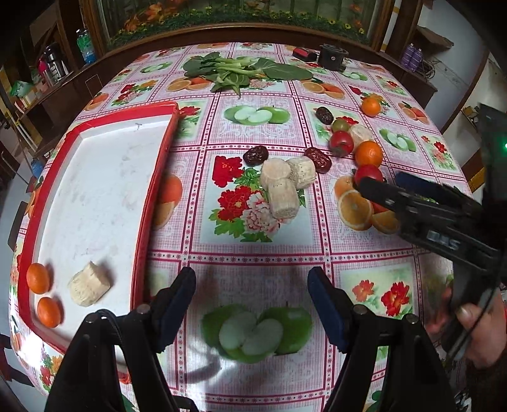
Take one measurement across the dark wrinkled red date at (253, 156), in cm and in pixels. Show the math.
True size ≈ 2.6 cm
Opposite edges: (244, 161), (268, 151)
Size in the image = √((268 - 244)² + (161 - 151)²) = 26 px
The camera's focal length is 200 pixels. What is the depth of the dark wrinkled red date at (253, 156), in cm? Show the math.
Distance from the camera = focal length × true size / size in the image = 200 × 2.6 / 26 = 20.0 cm
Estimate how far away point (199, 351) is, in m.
0.123
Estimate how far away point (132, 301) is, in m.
0.110
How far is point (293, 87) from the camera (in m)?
0.270
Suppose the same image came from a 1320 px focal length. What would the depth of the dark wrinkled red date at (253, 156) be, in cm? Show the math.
Distance from the camera = focal length × true size / size in the image = 1320 × 2.6 / 26 = 132.0 cm
